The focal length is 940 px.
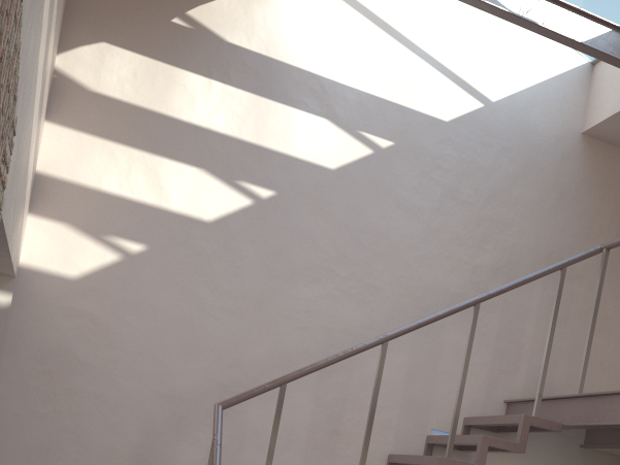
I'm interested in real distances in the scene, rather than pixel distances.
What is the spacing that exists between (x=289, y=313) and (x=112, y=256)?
1.13 m

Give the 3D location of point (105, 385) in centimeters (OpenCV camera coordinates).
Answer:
(-127, 93, 596)

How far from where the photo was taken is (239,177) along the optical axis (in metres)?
6.45

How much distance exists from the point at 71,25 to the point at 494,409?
3.57 meters

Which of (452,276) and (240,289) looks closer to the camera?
(240,289)

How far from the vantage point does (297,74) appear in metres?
6.69

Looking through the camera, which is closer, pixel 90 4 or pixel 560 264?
pixel 560 264

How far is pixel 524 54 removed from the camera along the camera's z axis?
7176 mm

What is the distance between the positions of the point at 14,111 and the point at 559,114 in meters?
4.30

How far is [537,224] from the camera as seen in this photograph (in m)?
6.96

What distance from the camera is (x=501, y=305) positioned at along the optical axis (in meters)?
6.77

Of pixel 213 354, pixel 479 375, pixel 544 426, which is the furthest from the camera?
pixel 479 375

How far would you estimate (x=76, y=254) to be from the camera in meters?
6.09

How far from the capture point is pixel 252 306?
630 centimetres

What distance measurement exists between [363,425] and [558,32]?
2708 mm

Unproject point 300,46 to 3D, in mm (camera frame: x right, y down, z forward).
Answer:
(-36, -1135, 6733)

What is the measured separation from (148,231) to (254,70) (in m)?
1.25

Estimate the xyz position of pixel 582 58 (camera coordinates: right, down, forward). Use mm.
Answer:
(1984, -1234, 7303)

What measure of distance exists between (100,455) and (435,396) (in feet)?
7.48

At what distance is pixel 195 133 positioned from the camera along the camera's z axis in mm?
6433

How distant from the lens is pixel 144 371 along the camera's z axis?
6.04 metres

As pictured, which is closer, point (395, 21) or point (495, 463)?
point (495, 463)

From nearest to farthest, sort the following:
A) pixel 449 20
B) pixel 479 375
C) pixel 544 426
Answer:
1. pixel 544 426
2. pixel 479 375
3. pixel 449 20
